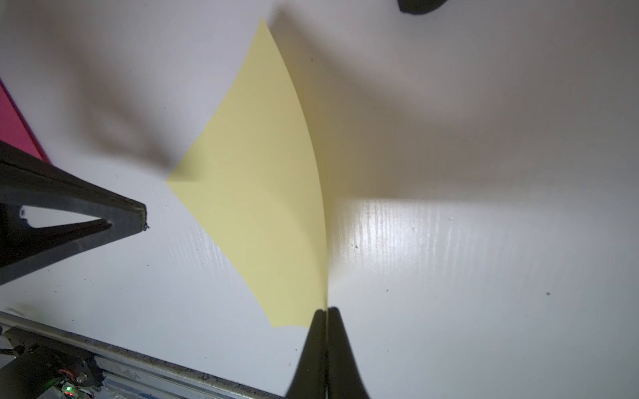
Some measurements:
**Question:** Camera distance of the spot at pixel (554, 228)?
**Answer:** I'd estimate 119 millimeters.

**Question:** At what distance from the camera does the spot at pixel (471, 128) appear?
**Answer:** The spot at pixel (471, 128) sits about 114 millimeters away.

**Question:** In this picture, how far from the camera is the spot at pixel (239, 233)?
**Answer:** Estimated at 171 millimeters.

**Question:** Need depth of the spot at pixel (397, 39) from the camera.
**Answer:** 109 millimeters, roughly.

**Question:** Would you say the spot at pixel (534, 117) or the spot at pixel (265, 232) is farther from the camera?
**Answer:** The spot at pixel (265, 232), it's more distant.

